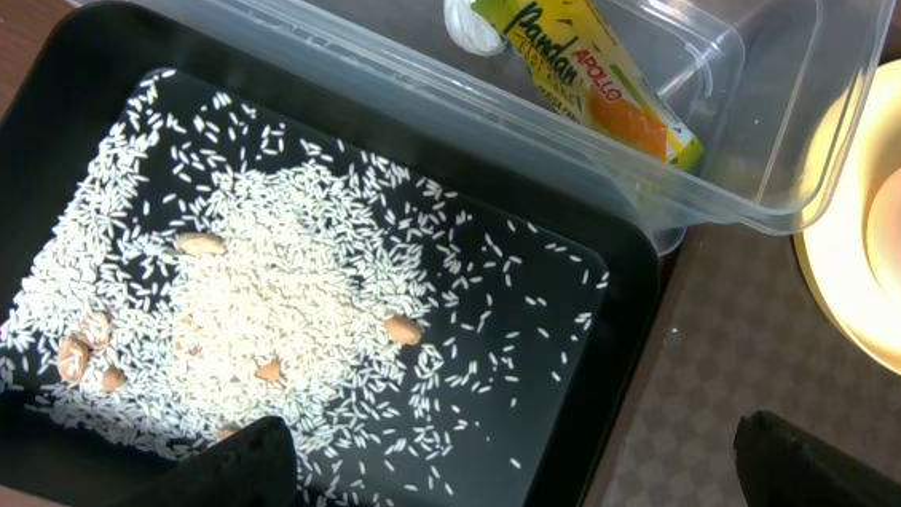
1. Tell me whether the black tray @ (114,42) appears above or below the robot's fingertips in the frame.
above
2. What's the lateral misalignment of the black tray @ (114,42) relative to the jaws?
17.1cm left
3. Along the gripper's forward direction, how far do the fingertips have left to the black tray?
around 16.8cm
